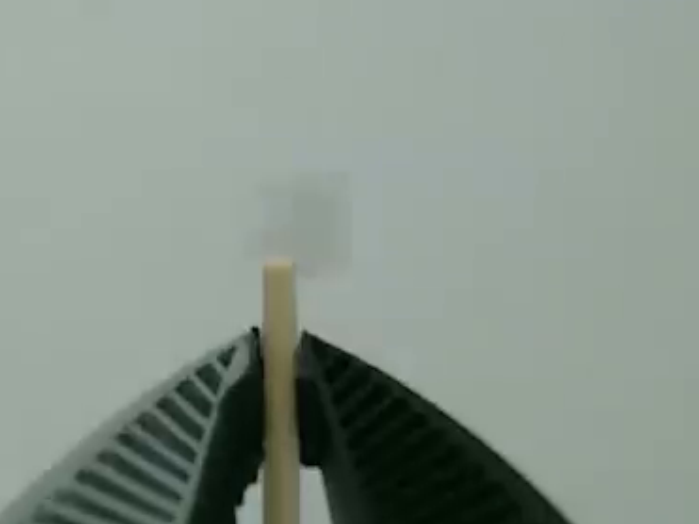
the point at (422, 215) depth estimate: 47.7cm.
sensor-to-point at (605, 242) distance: 50.9cm.
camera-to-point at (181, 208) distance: 43.9cm.
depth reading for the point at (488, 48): 46.2cm.
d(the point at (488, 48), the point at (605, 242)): 13.7cm.
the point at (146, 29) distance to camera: 41.0cm.
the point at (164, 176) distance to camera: 43.2cm.
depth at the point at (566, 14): 46.8cm.
